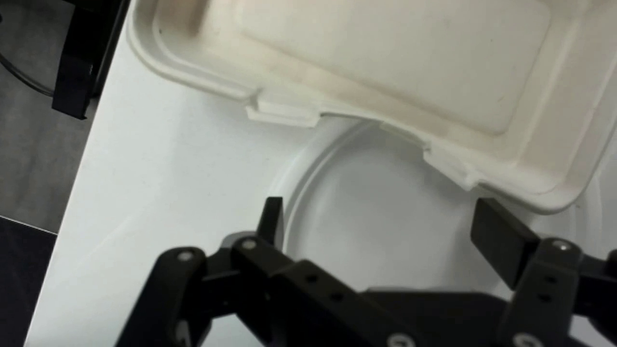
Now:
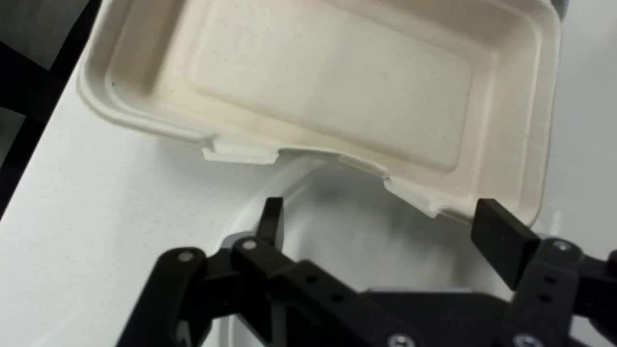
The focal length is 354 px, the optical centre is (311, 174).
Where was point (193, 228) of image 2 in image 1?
[239, 172]
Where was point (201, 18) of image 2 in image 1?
out of view
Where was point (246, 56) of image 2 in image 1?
out of view
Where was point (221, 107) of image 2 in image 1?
[267, 53]
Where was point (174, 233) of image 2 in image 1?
[222, 175]
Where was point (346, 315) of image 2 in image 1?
on the gripper
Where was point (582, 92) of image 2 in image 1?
out of view
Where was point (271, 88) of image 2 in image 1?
[319, 34]
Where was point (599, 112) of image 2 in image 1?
out of view
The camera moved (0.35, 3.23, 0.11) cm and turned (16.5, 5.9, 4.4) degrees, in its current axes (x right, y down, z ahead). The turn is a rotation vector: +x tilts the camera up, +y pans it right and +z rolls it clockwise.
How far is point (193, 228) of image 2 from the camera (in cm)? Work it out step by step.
In image 1: (239, 172)
Lens distortion: small
Without the rotation = (239, 172) rotated by (-16.5, -5.9, -4.4) degrees = (200, 286)
Parallax in y = 286 - 228 = 58 px
Pixels from centre = 286 - 174 = 112 px
Depth = (focal length × move down - pixels from centre × move ahead) / parallax = (354 × 3.23 - 112 × 0.11) / 58 = (1143.42 - 12.32) / 58 = 1131.1 / 58 = 19.5 cm
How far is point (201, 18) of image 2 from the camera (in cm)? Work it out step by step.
In image 1: out of view, so can't triangulate
Depth by eye ≈ 20.4 cm
